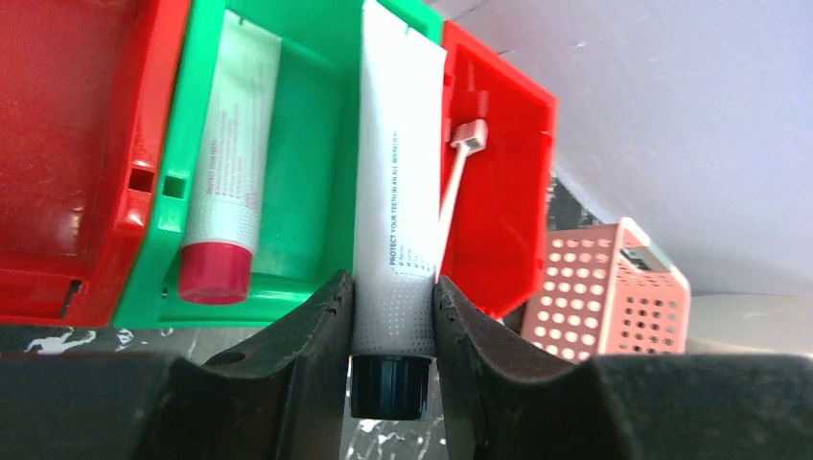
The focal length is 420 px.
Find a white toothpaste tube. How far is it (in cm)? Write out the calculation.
Location: (398, 182)
Opposite edges: (356, 208), (438, 211)
Size in pixels = sqrt((438 - 356)^2 + (211 - 208)^2) = 82 px
Actual size ≈ 3.0 cm
Distance from the camera = focal length * actual size / size in pixels = 420 * 3.0 / 82 = 15.4 cm
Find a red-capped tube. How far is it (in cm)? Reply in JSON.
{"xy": [225, 182], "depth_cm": 17.0}
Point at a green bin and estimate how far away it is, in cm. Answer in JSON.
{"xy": [307, 201], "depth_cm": 25.7}
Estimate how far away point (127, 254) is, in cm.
14.3
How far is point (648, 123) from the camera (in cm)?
36.5
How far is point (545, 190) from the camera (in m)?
0.293
